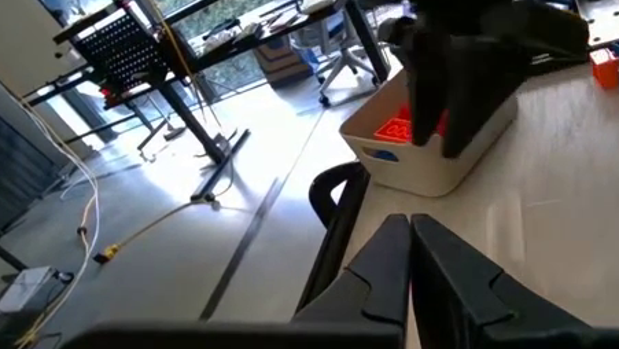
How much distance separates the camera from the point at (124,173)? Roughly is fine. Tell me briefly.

Relative to the camera, the point at (124,173) sits at a depth of 4.0 m.

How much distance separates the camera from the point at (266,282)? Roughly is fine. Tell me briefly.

Relative to the camera, the point at (266,282) sits at a depth of 1.9 m.

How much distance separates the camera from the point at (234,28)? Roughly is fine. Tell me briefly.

Relative to the camera, the point at (234,28) sits at a depth of 2.3 m.

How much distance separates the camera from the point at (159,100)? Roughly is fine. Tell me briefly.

Relative to the camera, the point at (159,100) sits at a depth of 4.1 m.

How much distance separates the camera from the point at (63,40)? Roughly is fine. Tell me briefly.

Relative to the camera, the point at (63,40) sits at a depth of 2.2 m.

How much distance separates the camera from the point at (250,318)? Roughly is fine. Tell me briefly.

Relative to the camera, the point at (250,318) sits at a depth of 1.8 m.

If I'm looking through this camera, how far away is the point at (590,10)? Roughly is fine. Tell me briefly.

The z-distance from the camera to the point at (590,10) is 0.6 m.

